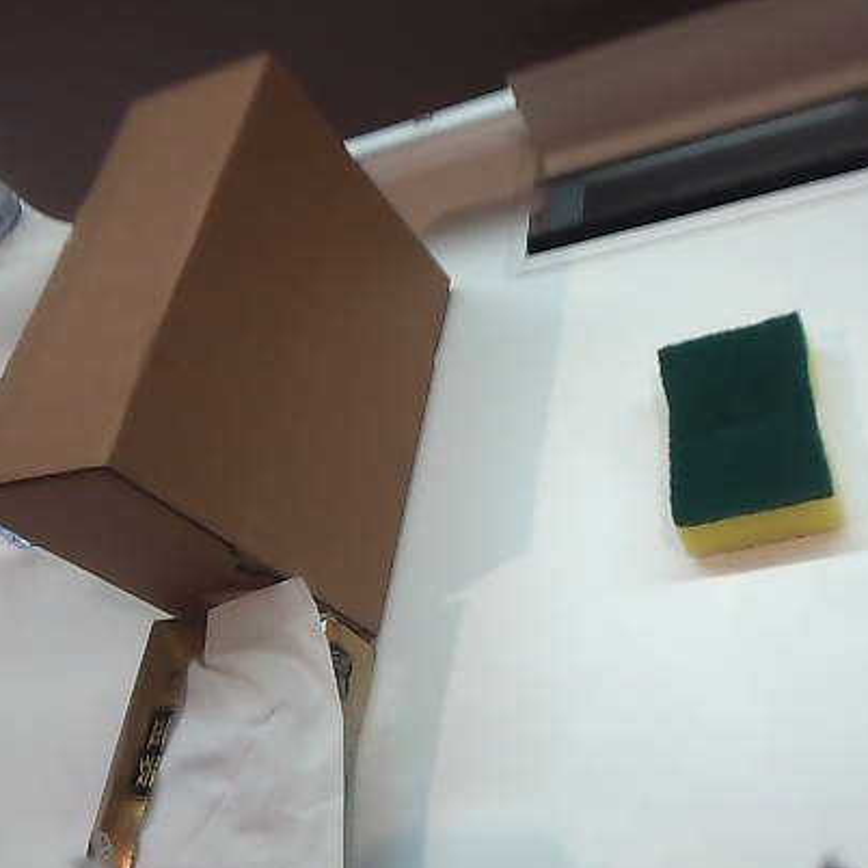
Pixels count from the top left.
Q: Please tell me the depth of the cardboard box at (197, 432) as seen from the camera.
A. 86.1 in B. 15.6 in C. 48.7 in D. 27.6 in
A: B
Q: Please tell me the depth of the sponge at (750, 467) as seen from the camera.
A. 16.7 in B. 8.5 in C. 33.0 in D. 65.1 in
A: A
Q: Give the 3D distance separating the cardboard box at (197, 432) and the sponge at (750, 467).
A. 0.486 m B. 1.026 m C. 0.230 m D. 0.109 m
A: C
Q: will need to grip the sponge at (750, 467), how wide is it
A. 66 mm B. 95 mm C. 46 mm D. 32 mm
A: A
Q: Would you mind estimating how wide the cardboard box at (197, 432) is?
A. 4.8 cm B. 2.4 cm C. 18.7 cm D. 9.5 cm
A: C
